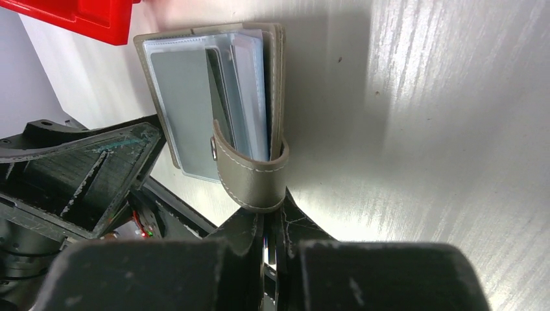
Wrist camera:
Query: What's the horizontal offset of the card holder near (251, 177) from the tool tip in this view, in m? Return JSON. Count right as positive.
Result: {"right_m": -0.007}
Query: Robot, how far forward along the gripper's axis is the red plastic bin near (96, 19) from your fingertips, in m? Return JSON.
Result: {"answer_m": 0.091}
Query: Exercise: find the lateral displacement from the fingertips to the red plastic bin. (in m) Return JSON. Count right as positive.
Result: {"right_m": -0.107}
